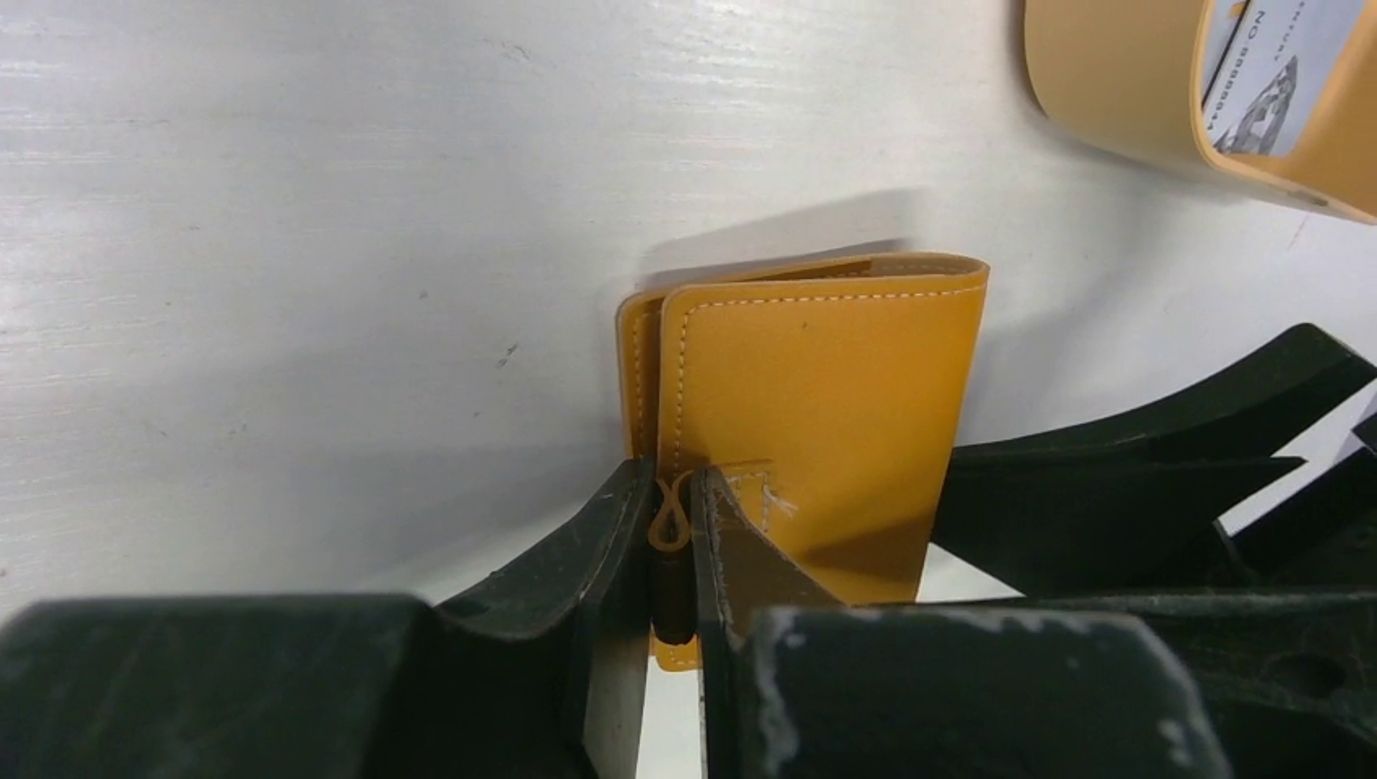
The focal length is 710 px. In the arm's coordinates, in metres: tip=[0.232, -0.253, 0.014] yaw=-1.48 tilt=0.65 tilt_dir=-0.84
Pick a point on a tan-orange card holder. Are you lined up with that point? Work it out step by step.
Tan-orange card holder: at (796, 364)
Spot straight below the gripper: (649, 447)
Offset right in the image ≈ 0.024 m
Offset up in the image ≈ 0.024 m
Image right, in the arm's axes = (cos(yaw), sin(yaw)) = (cos(-1.48), sin(-1.48)) = (0.091, -0.996)
Image up, in the arm's axes = (-sin(yaw), cos(yaw)) = (0.996, 0.091)
Move = offset right · image right + offset up · image up = 0.024 · (0.091, -0.996) + 0.024 · (0.996, 0.091) = (0.026, -0.022) m
Target = tip + move = (0.232, -0.253) + (0.026, -0.022) = (0.258, -0.275) m
Distance to move = √(0.026² + (-0.022)²) = 0.034 m
Lined up (within 0.02 m)? 0.034 ≥ 0.02, so no
